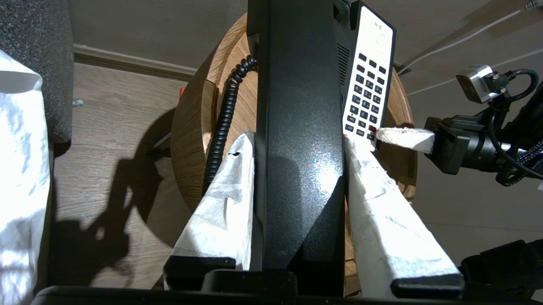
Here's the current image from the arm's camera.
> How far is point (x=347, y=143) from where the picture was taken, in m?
0.104
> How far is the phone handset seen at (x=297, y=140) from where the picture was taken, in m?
0.100
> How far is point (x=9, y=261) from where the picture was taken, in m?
0.228
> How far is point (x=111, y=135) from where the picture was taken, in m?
0.744
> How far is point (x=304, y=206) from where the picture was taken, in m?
0.094
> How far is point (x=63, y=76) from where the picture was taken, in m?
0.448
